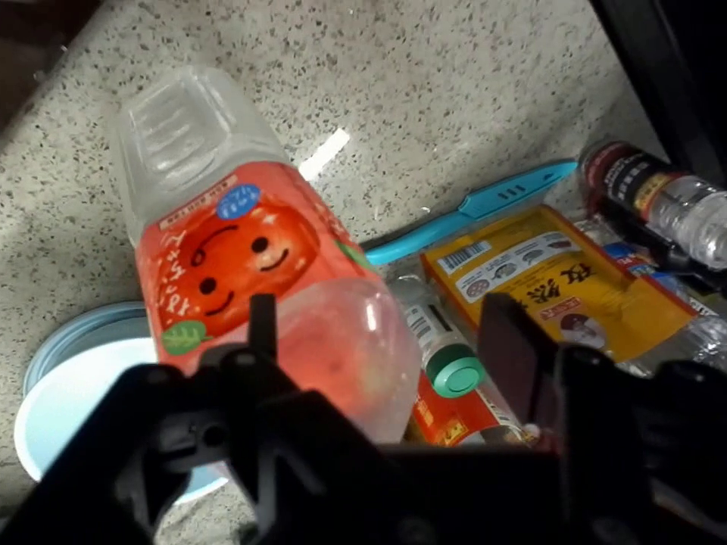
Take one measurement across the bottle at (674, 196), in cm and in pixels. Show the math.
Real size ≈ 4.6 cm
Edge pixels: (658, 234), (685, 173)
Apparent size = √((685 - 658)² + (234 - 173)²) = 67 px
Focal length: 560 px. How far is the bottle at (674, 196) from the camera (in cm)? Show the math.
Distance = focal length × real size / apparent size = 560 × 4.6 / 67 = 38.4 cm
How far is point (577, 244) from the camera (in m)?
0.439
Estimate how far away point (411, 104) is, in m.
0.409
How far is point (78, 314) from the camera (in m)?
0.444
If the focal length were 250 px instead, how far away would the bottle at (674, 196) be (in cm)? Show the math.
Distance = focal length × real size / apparent size = 250 × 4.6 / 67 = 17.2 cm
